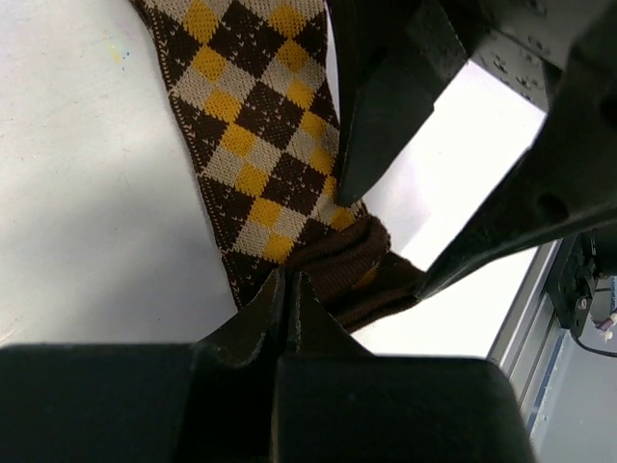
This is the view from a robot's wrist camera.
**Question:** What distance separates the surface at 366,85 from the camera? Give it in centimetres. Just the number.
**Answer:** 12.3

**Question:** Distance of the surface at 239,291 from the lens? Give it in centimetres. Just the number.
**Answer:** 14.8

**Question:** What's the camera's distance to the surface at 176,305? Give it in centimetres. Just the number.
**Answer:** 13.6

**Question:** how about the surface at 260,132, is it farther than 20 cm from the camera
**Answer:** no

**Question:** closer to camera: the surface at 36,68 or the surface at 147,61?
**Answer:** surface at 36,68

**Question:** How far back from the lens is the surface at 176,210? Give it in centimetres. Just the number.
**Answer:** 13.9

